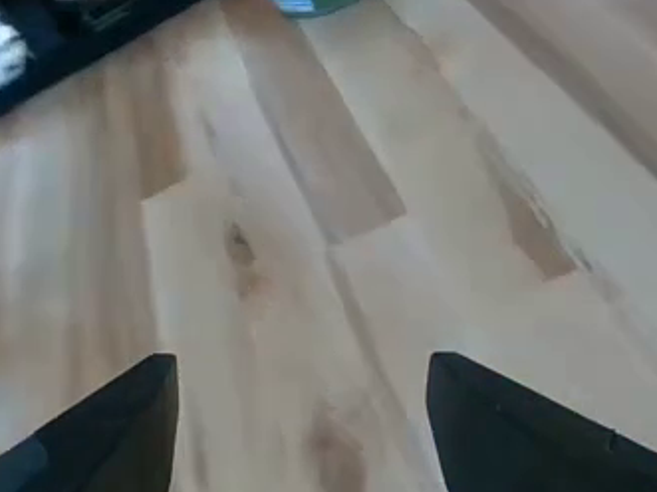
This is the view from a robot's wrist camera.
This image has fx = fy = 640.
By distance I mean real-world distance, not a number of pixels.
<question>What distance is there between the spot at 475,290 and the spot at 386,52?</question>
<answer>7.0in</answer>
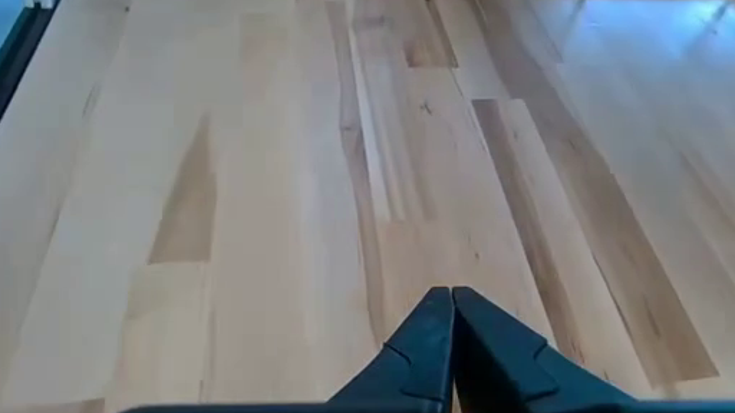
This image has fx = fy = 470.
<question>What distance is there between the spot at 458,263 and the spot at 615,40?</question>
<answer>12.4in</answer>
